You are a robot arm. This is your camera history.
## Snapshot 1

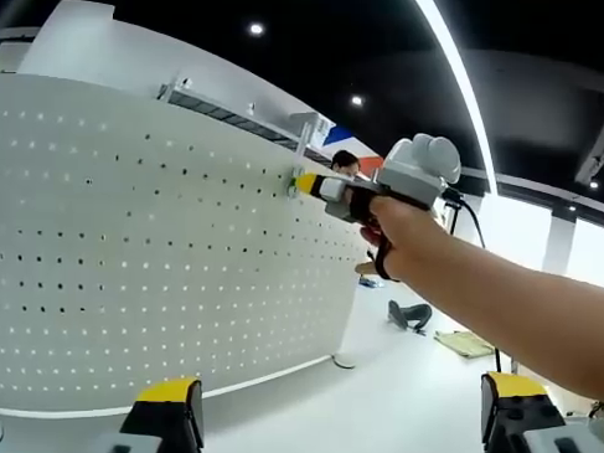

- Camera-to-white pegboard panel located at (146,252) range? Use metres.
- roughly 0.24 m
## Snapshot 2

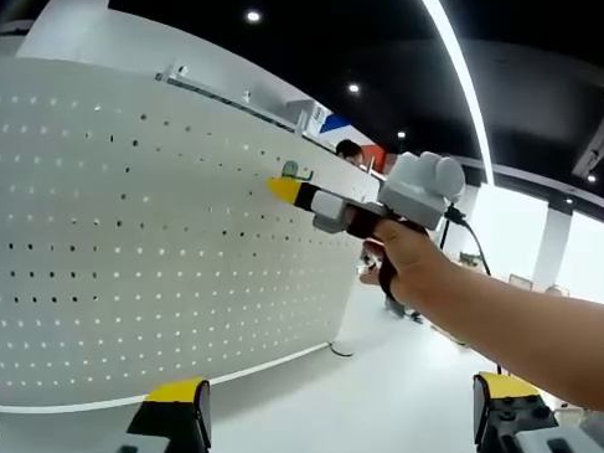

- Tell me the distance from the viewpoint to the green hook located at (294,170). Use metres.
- roughly 0.36 m
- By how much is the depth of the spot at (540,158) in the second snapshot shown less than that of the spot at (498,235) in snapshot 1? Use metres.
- 1.38 m
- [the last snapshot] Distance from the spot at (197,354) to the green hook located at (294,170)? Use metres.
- roughly 0.28 m
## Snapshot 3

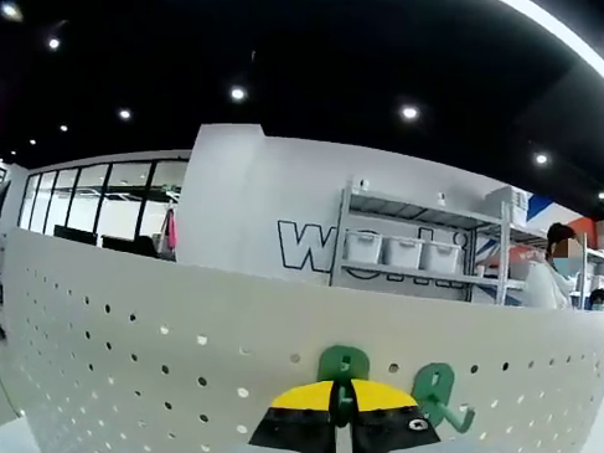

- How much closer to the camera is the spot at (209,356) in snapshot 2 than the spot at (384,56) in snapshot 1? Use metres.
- 2.00 m
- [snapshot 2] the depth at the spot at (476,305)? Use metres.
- roughly 0.17 m
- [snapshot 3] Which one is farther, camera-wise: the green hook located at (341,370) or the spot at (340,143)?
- the spot at (340,143)
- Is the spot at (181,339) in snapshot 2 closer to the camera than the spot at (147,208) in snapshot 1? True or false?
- false
